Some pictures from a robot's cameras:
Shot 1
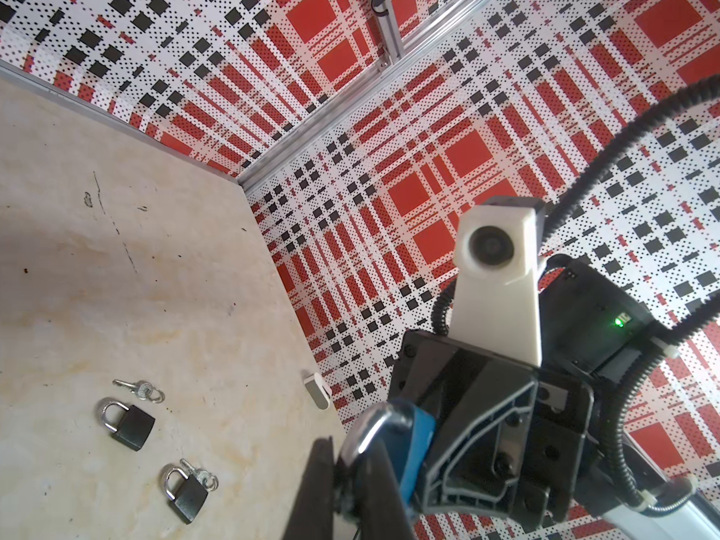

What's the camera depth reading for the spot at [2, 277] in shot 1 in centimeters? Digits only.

28.2

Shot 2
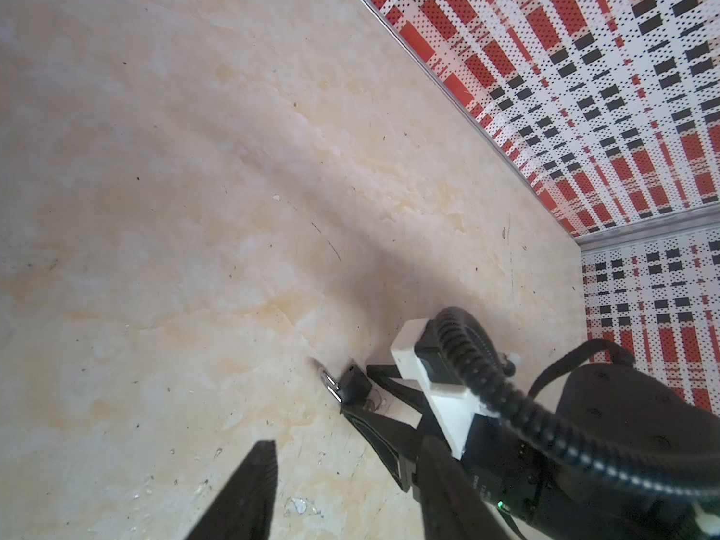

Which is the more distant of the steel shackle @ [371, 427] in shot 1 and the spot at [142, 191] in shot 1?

spot at [142, 191] in shot 1

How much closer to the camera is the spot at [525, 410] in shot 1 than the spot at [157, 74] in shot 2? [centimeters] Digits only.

9.9

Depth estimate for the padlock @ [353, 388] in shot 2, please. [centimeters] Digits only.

31.0

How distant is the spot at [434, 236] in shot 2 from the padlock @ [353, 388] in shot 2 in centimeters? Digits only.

23.2

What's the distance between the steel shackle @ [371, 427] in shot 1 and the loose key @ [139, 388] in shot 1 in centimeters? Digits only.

36.0

